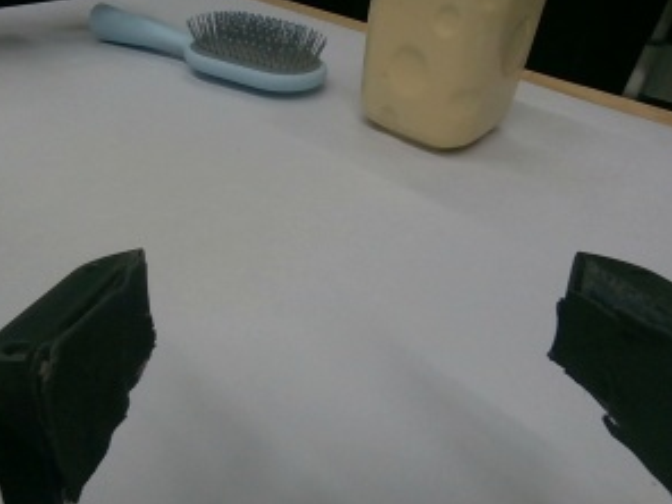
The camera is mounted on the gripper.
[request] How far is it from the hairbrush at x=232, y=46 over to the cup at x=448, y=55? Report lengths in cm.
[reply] around 17.3 cm
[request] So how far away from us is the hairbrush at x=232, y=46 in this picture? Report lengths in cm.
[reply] around 36.7 cm
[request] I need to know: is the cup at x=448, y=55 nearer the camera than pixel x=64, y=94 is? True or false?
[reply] true
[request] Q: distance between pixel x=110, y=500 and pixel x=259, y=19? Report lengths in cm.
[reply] around 36.4 cm
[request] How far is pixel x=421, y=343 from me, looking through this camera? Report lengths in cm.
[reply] around 19.3 cm
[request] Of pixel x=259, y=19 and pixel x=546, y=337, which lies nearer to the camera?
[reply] pixel x=546, y=337
